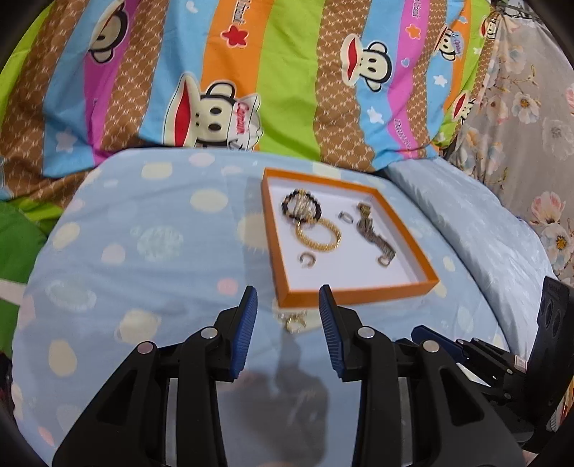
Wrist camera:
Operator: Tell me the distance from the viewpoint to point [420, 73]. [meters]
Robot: Point [420, 73] sits about 0.56 m away.
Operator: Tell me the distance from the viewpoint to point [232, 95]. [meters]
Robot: Point [232, 95] sits about 0.40 m away.
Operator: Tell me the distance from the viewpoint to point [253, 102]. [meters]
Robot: Point [253, 102] sits about 0.42 m away.
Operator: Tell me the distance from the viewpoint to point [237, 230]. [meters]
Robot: Point [237, 230] sits about 0.25 m away.
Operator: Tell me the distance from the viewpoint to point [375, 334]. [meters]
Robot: Point [375, 334] sits about 0.07 m away.
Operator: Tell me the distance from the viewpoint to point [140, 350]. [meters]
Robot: Point [140, 350] sits about 0.06 m away.
